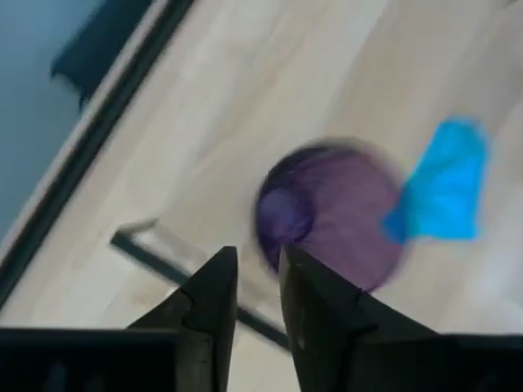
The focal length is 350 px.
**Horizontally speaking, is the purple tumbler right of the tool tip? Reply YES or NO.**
YES

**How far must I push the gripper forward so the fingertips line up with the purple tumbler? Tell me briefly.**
About 0.095 meters.

